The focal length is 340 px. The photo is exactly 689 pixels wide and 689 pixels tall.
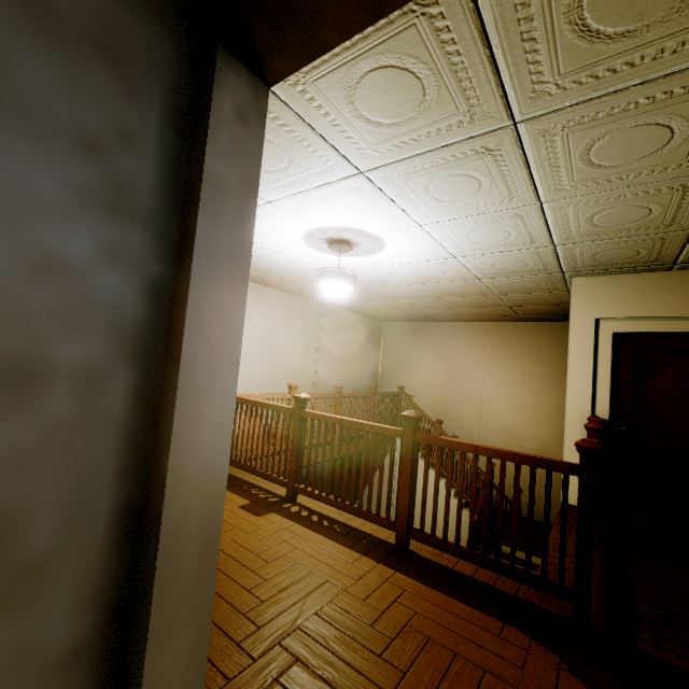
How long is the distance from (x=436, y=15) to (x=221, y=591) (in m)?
3.07

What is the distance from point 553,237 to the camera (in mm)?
3258

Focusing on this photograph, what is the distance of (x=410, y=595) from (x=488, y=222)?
295 cm

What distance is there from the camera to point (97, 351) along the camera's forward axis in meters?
0.67

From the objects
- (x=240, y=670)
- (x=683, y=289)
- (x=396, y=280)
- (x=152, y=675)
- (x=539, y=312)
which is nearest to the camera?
(x=152, y=675)

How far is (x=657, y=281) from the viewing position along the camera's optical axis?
12.8 feet

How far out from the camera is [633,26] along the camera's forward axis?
1315 millimetres

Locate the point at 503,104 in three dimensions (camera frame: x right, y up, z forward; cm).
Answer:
(80, 121, 175)

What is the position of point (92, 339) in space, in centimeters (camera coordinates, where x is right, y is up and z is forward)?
(-49, 1, 66)

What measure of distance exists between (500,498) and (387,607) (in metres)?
1.01

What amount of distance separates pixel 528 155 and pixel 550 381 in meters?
6.60

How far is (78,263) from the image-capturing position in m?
0.64

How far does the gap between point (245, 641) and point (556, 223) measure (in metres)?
3.65

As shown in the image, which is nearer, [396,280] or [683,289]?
[683,289]

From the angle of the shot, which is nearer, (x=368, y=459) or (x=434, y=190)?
(x=434, y=190)

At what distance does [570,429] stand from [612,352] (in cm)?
105

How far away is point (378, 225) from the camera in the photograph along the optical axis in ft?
11.0

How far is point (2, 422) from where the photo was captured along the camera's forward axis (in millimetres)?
568

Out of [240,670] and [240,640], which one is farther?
[240,640]

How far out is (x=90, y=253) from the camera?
0.66m

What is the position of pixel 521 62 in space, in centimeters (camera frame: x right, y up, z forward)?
(78, 123, 151)

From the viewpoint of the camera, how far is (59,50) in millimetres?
611

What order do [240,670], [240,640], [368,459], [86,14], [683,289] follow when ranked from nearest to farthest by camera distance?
[86,14]
[240,670]
[240,640]
[683,289]
[368,459]
